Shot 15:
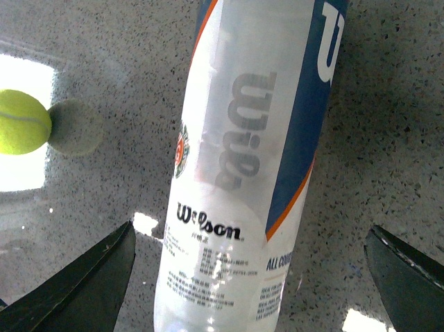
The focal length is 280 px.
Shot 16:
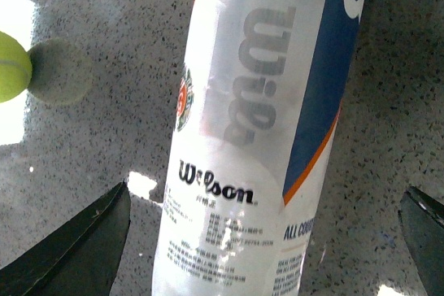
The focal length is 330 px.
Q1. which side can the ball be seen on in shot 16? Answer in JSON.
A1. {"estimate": "left"}

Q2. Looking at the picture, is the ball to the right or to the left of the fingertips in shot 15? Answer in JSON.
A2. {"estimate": "left"}

